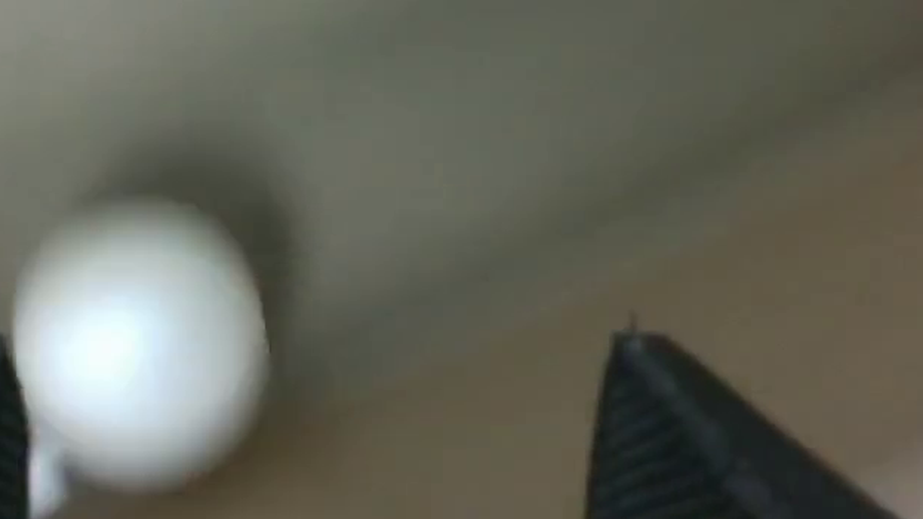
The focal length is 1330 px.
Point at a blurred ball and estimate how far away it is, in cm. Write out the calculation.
Location: (142, 338)
Edges: (112, 204), (169, 490)
Size in pixels = √((169 − 112)² + (490 − 204)²) = 292 px
Actual size ≈ 4.4 cm
Depth = focal length × actual size / size in pixels = 1330 × 4.4 / 292 = 20.0 cm
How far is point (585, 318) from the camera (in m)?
0.215
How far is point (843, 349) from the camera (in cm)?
17.9
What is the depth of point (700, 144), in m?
0.227
